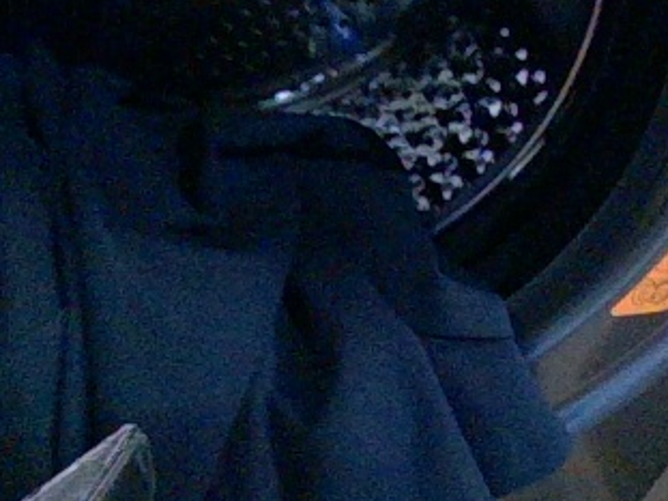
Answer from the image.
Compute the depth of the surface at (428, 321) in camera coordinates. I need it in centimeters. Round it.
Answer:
Approximately 41 cm
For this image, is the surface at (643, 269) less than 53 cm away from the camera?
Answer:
Yes
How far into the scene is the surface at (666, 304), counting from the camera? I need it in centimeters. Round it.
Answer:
Approximately 41 cm
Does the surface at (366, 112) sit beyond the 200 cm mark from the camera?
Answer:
No
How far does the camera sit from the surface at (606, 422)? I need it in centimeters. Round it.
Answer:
Approximately 48 cm
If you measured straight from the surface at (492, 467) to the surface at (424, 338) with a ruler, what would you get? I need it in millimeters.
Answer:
Approximately 71 mm
